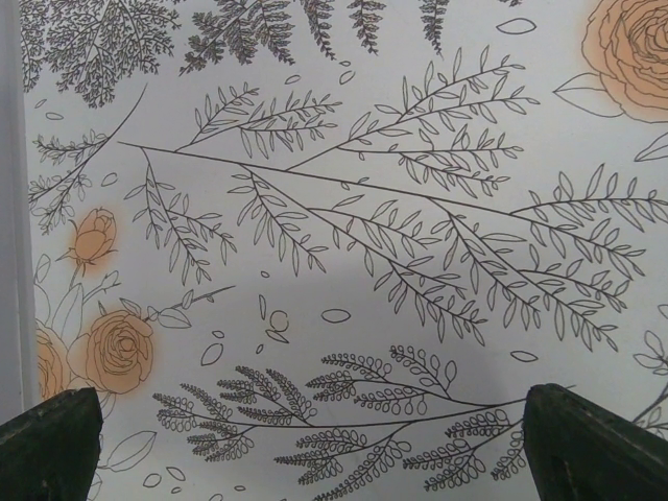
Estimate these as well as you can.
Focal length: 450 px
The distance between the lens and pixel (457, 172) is 0.120 m.
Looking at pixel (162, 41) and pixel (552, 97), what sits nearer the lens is pixel (552, 97).
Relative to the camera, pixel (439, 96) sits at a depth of 0.124 m.
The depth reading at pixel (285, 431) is 0.123 m.
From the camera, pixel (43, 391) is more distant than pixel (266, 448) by 0.021 m.
